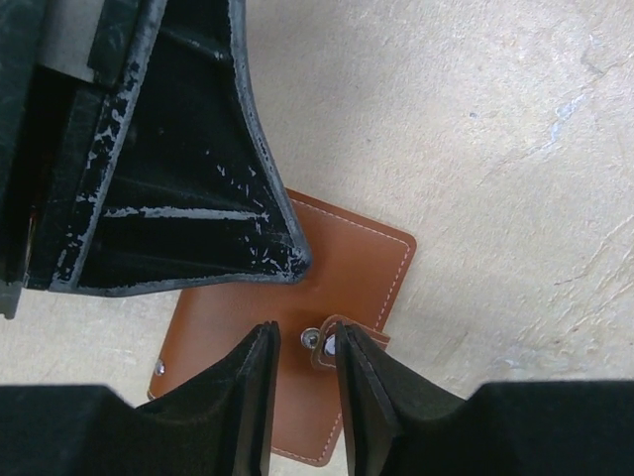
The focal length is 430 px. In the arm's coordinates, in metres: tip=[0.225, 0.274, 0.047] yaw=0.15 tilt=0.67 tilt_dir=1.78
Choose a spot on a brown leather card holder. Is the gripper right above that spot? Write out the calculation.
Brown leather card holder: pixel (363, 252)
Going straight down, the gripper lands at: (313, 294)
Gap right in the picture ≈ 0.020 m
Gap up in the picture ≈ 0.018 m
Picture right, in the arm's axes = (cos(yaw), sin(yaw)) = (cos(0.15), sin(0.15)) = (0.989, 0.149)
Picture up, in the arm's axes = (-sin(yaw), cos(yaw)) = (-0.149, 0.989)
Move = gap right × picture right + gap up × picture up = 0.020 × (0.989, 0.149) + 0.018 × (-0.149, 0.989) = (0.017, 0.021) m
New position = tip + move = (0.225, 0.274) + (0.017, 0.021) = (0.242, 0.295) m
Distance to move = √(0.017² + 0.021²) = 0.027 m
Lined up (within 0.02 m)? 0.027 ≥ 0.02, so no
